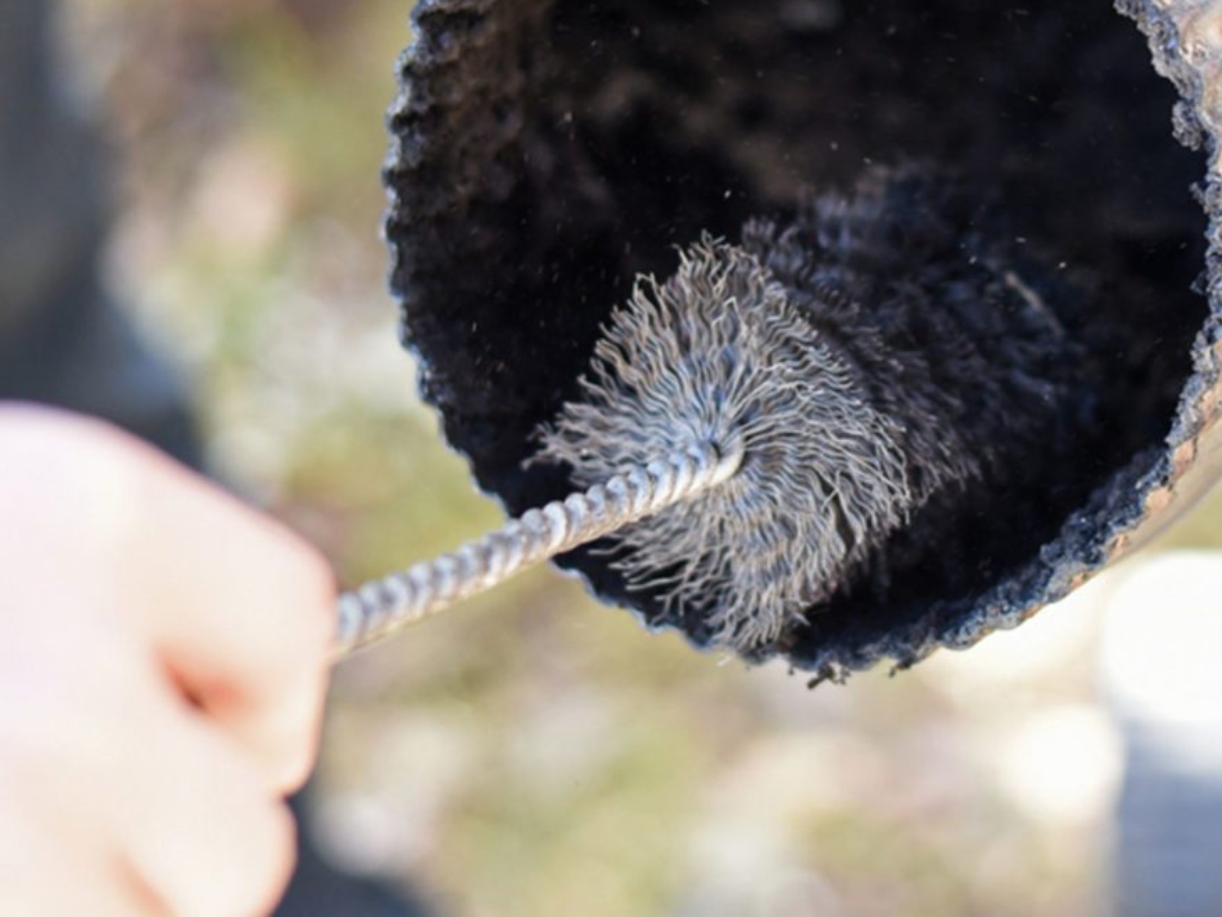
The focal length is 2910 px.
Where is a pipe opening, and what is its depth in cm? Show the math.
Location: (766, 111)
Endpoints: (418, 27), (1199, 311)
Span in the image = sqrt((1199 - 418)^2 + (311 - 27)^2) = 831 px
Physical span ≈ 14.2 cm
Depth = focal length * physical span / span in the image = 2910 * 14.2 / 831 = 49.7 cm
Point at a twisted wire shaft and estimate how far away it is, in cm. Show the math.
Location: (525, 544)
Endpoints: (337, 629), (741, 452)
Span in the image = sqrt((741 - 337)^2 + (629 - 452)^2) = 441 px
Physical span ≈ 6.8 cm
Depth = focal length * physical span / span in the image = 2910 * 6.8 / 441 = 44.9 cm
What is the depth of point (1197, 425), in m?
0.406
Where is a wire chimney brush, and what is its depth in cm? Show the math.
Location: (789, 415)
Endpoints: (336, 654), (1074, 278)
Span in the image = sqrt((1074 - 336)^2 + (654 - 278)^2) = 828 px
Physical span ≈ 14.0 cm
Depth = focal length * physical span / span in the image = 2910 * 14.0 / 828 = 49.2 cm
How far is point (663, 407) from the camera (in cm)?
49.5
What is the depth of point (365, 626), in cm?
45.1
